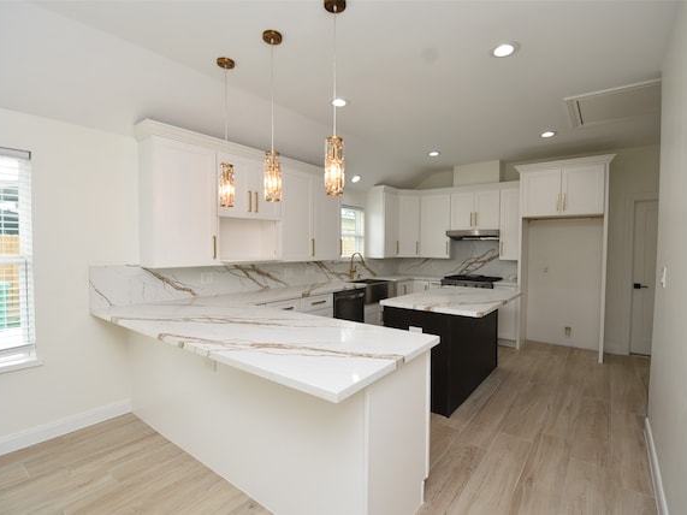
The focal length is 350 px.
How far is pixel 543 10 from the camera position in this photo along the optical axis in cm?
183

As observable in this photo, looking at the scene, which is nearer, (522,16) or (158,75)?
(522,16)

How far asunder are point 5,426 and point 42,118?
2114mm

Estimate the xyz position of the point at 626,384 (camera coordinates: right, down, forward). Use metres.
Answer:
(2.81, 1.26, 3.35)

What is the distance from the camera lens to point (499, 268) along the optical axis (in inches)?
201

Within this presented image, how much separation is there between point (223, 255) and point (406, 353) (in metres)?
2.53

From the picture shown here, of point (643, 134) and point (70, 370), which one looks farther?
point (643, 134)

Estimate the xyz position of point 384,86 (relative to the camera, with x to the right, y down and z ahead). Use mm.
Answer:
(329, -1367, 2756)

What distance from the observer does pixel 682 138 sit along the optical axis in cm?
169

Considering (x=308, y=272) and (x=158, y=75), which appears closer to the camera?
(x=158, y=75)

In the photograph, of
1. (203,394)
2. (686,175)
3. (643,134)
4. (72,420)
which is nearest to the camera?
(686,175)

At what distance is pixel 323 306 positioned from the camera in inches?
157

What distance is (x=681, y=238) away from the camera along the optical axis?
64.6 inches

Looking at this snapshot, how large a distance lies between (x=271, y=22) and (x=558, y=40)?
1.74 m

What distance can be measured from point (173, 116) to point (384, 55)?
1769mm

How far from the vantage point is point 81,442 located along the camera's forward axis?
2.54m

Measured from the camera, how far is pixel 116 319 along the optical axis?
7.86ft

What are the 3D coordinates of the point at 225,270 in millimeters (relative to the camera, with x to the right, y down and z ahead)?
(-1230, 133, 3677)

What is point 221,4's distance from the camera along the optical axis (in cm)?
185

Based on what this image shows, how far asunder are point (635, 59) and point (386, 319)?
262 centimetres

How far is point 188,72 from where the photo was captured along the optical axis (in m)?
2.55

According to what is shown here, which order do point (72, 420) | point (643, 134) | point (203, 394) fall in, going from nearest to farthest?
point (203, 394) < point (72, 420) < point (643, 134)

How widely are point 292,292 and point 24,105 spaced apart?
2.53 metres
